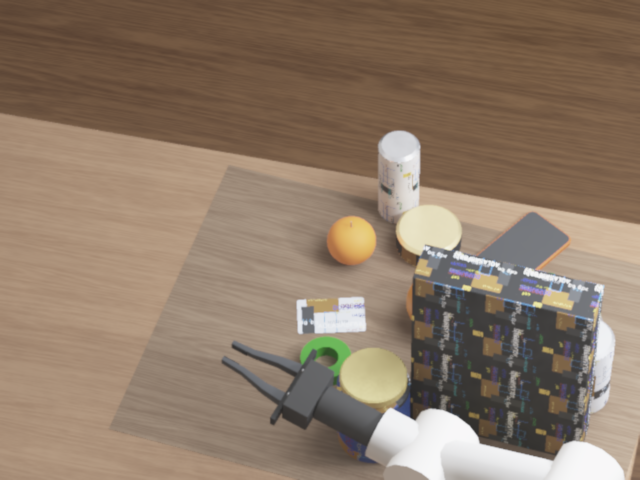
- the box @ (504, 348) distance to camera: 3.18 m
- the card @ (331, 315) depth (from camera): 3.46 m
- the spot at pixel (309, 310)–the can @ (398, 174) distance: 0.21 m
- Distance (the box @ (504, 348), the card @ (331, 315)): 0.34 m
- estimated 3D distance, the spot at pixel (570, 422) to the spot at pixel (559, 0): 1.69 m
